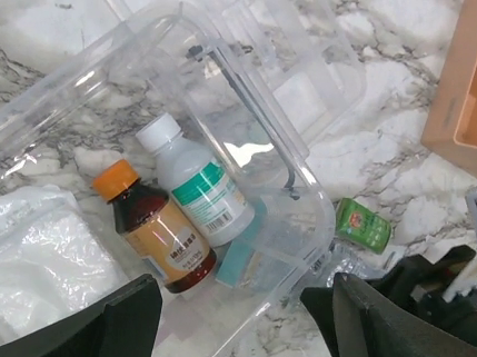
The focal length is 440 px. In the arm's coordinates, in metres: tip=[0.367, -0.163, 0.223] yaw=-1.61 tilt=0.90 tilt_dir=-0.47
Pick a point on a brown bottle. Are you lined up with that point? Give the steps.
Brown bottle: at (149, 221)
Going straight down, the gripper lands at: (139, 239)
Gap right in the image: about 0.006 m
Gap up in the image: about 0.012 m
Image right, in the arm's axes = (cos(yaw), sin(yaw)) = (cos(-1.61), sin(-1.61)) = (-0.039, -0.999)
Image up, in the arm's axes = (-sin(yaw), cos(yaw)) = (0.999, -0.039)
Move = gap right * image right + gap up * image up = 0.006 * (-0.039, -0.999) + 0.012 * (0.999, -0.039) = (0.012, -0.006) m
New position = tip + move = (0.367, -0.163) + (0.012, -0.006) = (0.379, -0.169) m
Distance to move = sqrt(0.012^2 + (-0.006)^2) = 0.013 m
Lined up (within 0.02 m)? 0.013 < 0.02, so yes
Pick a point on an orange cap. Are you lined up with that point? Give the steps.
Orange cap: at (115, 180)
Going straight down, the gripper lands at: (139, 239)
Gap right in the image: about -0.015 m
Gap up in the image: about 0.039 m
Image right, in the arm's axes = (cos(yaw), sin(yaw)) = (cos(-1.61), sin(-1.61)) = (-0.039, -0.999)
Image up, in the arm's axes = (-sin(yaw), cos(yaw)) = (0.999, -0.039)
Move = gap right * image right + gap up * image up = -0.015 * (-0.039, -0.999) + 0.039 * (0.999, -0.039) = (0.040, 0.013) m
New position = tip + move = (0.367, -0.163) + (0.040, 0.013) = (0.407, -0.150) m
Distance to move = sqrt(0.040^2 + 0.013^2) = 0.042 m
Lined up (within 0.02 m)? 0.042 >= 0.02, so no
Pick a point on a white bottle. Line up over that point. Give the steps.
White bottle: at (189, 171)
Going straight down, the gripper lands at: (139, 239)
Gap right in the image: about 0.034 m
Gap up in the image: about 0.045 m
Image right, in the arm's axes = (cos(yaw), sin(yaw)) = (cos(-1.61), sin(-1.61)) = (-0.039, -0.999)
Image up, in the arm's axes = (-sin(yaw), cos(yaw)) = (0.999, -0.039)
Move = gap right * image right + gap up * image up = 0.034 * (-0.039, -0.999) + 0.045 * (0.999, -0.039) = (0.044, -0.036) m
New position = tip + move = (0.367, -0.163) + (0.044, -0.036) = (0.411, -0.199) m
Distance to move = sqrt(0.044^2 + (-0.036)^2) = 0.057 m
Lined up to begin with (within 0.02 m)? 0.057 >= 0.02, so no
